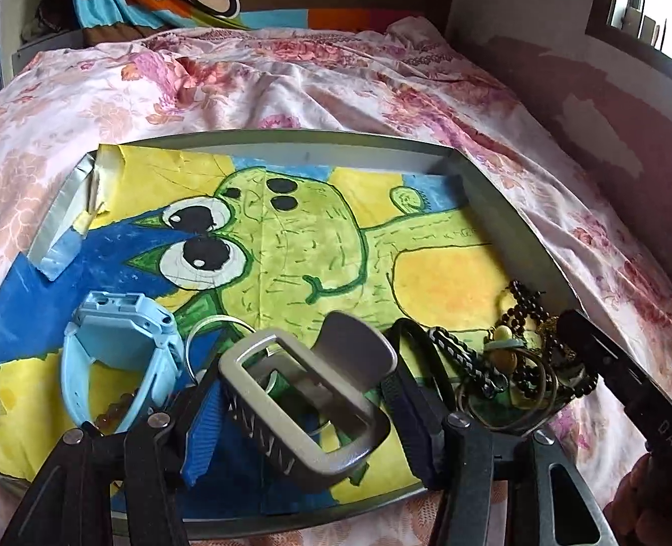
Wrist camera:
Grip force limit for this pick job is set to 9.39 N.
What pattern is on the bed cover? It has a pink and red floral print on a pale background.
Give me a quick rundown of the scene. A shallow tray with a painted cartoon animal on its base sits on a bed with a floral cover. A light blue watch, a hair claw clip, bracelets and beaded jewelry are in or above it. Black gripper jaws are in the foreground, and part of a hand shows at the right edge.
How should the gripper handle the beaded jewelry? Lift slowly, avoid snagging or tangling.
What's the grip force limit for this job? 9.39 N
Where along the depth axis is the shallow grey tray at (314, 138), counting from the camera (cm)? 24.7 cm
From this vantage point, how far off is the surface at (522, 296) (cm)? 19.3 cm
